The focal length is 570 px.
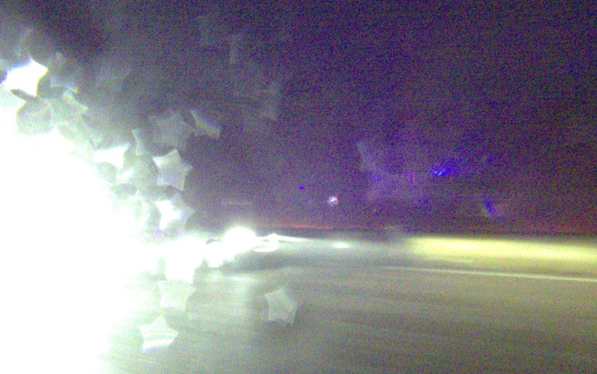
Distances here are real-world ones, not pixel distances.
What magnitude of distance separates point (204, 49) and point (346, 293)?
8.51 meters

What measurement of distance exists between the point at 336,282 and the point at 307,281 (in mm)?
580

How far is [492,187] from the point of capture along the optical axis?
26010mm

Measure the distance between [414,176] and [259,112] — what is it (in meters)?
44.4

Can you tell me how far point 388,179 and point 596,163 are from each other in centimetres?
825

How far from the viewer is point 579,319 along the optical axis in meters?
7.94

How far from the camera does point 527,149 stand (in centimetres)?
2541

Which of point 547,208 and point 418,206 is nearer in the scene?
point 547,208

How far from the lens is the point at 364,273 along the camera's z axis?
12971mm

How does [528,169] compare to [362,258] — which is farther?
[528,169]

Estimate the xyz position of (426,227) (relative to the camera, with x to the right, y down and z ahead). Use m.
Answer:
(5.71, 1.81, 27.30)

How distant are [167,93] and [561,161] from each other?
25.2m

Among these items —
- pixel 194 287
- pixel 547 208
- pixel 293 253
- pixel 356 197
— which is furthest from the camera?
pixel 356 197

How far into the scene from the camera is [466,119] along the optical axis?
2657 centimetres

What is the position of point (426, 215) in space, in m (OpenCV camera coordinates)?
(5.69, 1.29, 27.31)

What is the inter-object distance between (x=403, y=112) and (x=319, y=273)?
66.2 meters

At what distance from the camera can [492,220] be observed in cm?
2593

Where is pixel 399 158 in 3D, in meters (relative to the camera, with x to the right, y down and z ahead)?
(4.62, -1.29, 28.01)

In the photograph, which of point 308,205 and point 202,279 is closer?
point 202,279

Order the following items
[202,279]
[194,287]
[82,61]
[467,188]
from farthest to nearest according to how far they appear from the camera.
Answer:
[467,188], [202,279], [194,287], [82,61]

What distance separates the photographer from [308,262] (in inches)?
602

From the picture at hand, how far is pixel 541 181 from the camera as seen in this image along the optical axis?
25087 mm

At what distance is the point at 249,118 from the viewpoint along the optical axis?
70.6 meters
